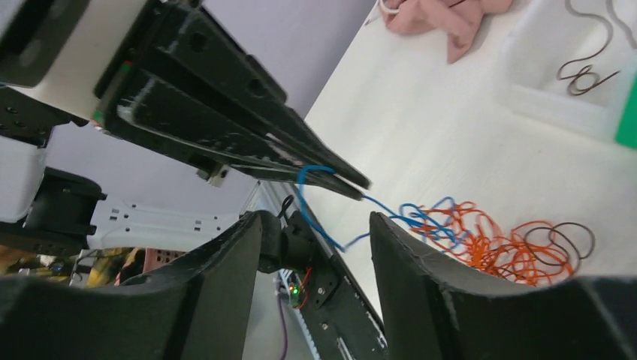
Which way should the end effector shift to line up with the pink cloth seen at 454,15, left or right? Reply in plain English.
Right!
In gripper-forward terms, how far away is the pink cloth seen at 454,15 from the tips? A rough figure will do. Reply in plain English.
37 cm along the approach axis.
